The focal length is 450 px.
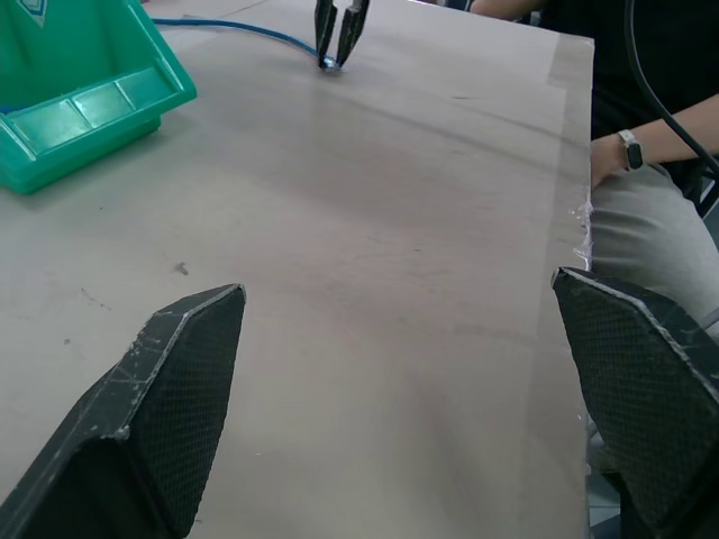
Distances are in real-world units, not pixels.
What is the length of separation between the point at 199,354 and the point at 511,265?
16.7 cm

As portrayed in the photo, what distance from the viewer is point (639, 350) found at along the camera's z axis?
7.0 cm

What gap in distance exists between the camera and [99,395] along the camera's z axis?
0.197 feet

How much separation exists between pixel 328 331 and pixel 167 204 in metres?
0.110

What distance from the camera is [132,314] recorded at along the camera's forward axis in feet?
0.537

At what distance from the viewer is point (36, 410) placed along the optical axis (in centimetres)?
13.3

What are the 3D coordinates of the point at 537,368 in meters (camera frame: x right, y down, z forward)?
(0.066, 0.036, 0.163)

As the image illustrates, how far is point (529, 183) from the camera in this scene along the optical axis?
267 millimetres

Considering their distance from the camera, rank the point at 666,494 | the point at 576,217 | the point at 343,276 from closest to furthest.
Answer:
the point at 666,494
the point at 343,276
the point at 576,217

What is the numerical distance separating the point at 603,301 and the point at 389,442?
0.081 m

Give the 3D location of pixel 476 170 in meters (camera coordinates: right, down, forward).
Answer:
(0.073, -0.063, 0.274)

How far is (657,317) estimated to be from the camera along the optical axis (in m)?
0.069

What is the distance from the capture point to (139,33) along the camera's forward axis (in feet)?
0.816

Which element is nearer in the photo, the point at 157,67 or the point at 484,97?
the point at 157,67

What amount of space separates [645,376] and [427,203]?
0.179 m

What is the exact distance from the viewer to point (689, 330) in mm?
66

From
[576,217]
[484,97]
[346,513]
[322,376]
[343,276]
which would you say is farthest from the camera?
[484,97]

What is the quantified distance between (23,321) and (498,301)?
7.16 inches

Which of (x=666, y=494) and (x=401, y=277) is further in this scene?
(x=401, y=277)

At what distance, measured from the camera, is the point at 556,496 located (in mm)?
130

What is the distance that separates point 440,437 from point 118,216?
0.563ft

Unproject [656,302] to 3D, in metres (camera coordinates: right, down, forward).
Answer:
(0.049, 0.005, 0.072)
